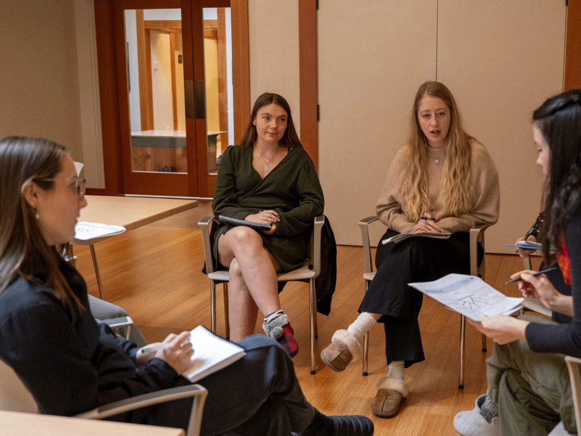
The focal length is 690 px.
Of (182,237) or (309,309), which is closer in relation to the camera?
(309,309)

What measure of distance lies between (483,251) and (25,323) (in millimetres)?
2271

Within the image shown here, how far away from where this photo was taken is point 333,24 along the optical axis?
17.2 feet

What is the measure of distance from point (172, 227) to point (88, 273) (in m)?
1.71

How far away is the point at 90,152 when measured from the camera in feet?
26.7

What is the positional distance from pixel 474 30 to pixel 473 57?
0.19 meters

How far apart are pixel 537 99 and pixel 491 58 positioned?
17.7 inches

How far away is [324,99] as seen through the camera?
5375mm

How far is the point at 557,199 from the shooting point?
163 cm

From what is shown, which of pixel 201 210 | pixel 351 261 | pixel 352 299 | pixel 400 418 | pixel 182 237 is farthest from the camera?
pixel 201 210

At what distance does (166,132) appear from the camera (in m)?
8.00

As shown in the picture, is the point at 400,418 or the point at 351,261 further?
the point at 351,261

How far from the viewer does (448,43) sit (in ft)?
16.6

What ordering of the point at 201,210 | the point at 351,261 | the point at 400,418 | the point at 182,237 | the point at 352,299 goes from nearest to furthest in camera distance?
the point at 400,418, the point at 352,299, the point at 351,261, the point at 182,237, the point at 201,210

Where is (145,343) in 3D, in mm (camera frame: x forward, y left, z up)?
(2074, 433, -375)

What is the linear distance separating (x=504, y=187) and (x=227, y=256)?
2.74 m

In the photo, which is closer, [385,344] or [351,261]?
[385,344]

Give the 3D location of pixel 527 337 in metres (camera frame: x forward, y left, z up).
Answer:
(1.66, -0.58, -0.29)

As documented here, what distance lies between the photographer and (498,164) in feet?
16.7

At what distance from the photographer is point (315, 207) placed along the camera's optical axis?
10.8 feet

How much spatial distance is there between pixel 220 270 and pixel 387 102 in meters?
2.56

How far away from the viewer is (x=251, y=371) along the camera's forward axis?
1707mm

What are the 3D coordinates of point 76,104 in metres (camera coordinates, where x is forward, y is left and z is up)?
(8.02, 2.46, 1.30)
